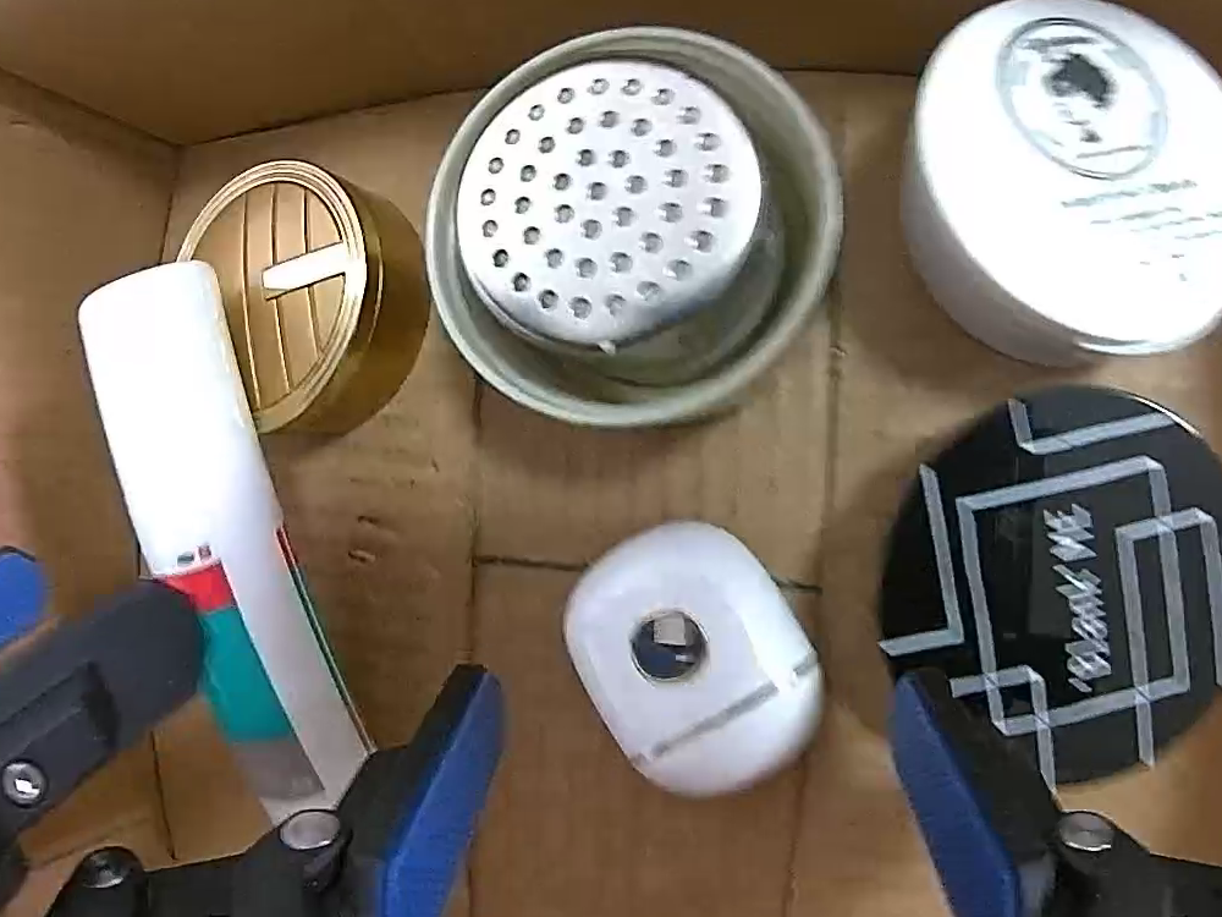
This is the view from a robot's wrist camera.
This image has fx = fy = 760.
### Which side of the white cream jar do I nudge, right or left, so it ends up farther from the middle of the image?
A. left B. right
A.

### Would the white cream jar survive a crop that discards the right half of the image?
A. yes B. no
B.

